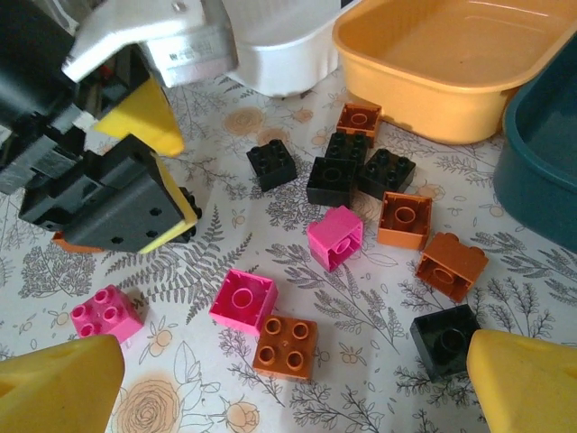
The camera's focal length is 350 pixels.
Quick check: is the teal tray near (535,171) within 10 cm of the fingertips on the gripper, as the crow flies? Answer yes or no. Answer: no
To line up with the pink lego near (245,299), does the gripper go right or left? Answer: left
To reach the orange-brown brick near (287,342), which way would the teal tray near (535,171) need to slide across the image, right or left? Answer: left
